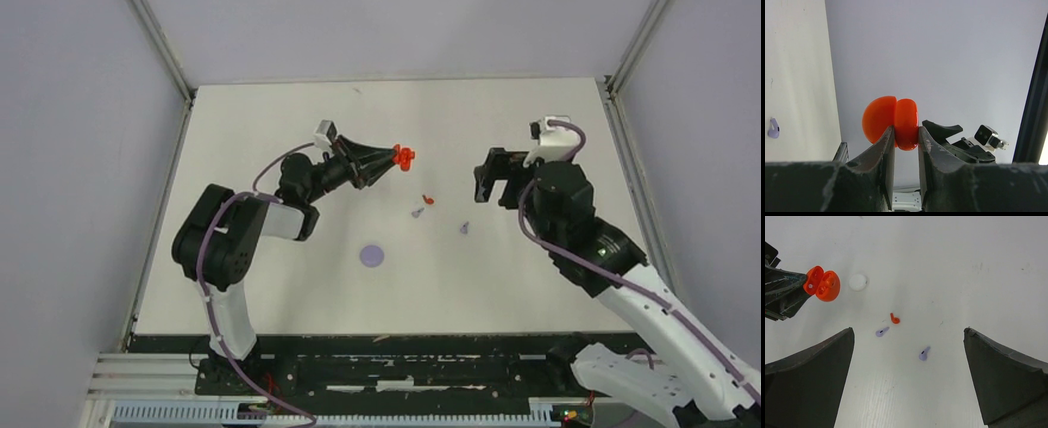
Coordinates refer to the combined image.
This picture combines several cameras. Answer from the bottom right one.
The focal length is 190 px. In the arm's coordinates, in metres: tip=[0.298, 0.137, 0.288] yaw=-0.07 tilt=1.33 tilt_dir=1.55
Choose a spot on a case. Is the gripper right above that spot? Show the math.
Case: at (823, 283)
Going straight down, the gripper lands at: (936, 373)
Error right in the picture ≈ -0.148 m
Error up in the picture ≈ 0.110 m
Picture right, in the arm's axes = (cos(yaw), sin(yaw)) = (cos(-0.07), sin(-0.07)) = (0.998, -0.070)
Picture up, in the arm's axes = (-sin(yaw), cos(yaw)) = (0.070, 0.998)
Move = error right × picture right + error up × picture up = -0.148 × (0.998, -0.070) + 0.110 × (0.070, 0.998) = (-0.140, 0.120) m
New position = tip + move = (0.298, 0.137) + (-0.140, 0.120) = (0.158, 0.257) m
Length of the move = √((-0.140)² + 0.120²) = 0.184 m
Lined up (within 0.02 m)? 0.184 ≥ 0.02, so no
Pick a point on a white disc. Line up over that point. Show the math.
White disc: at (857, 282)
Going straight down, the gripper lands at: (936, 373)
Error right in the picture ≈ -0.190 m
Error up in the picture ≈ 0.231 m
Picture right, in the arm's axes = (cos(yaw), sin(yaw)) = (cos(-0.07), sin(-0.07)) = (0.998, -0.070)
Picture up, in the arm's axes = (-sin(yaw), cos(yaw)) = (0.070, 0.998)
Move = error right × picture right + error up × picture up = -0.190 × (0.998, -0.070) + 0.231 × (0.070, 0.998) = (-0.173, 0.244) m
New position = tip + move = (0.298, 0.137) + (-0.173, 0.244) = (0.125, 0.381) m
Length of the move = √((-0.173)² + 0.244²) = 0.299 m
Lined up to begin with (within 0.02 m)? 0.299 ≥ 0.02, so no
